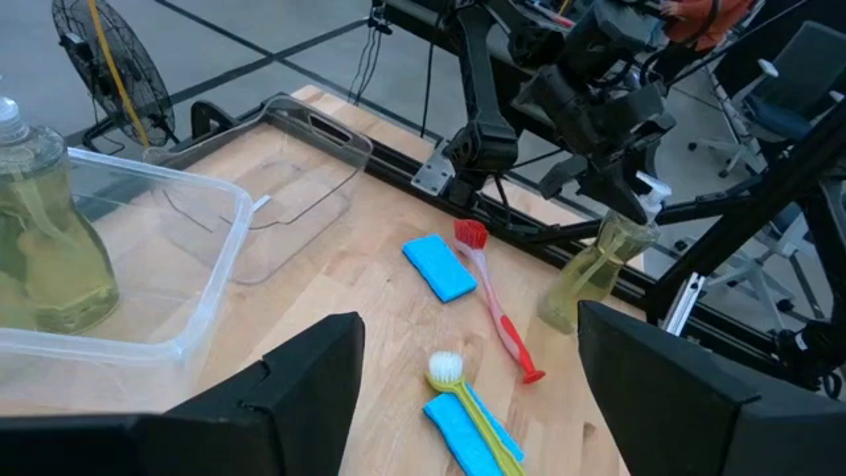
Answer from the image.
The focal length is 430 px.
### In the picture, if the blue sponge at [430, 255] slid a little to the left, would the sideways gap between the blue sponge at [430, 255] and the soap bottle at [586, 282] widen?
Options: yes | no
yes

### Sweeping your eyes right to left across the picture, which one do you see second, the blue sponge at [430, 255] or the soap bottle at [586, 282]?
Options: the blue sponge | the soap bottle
the blue sponge

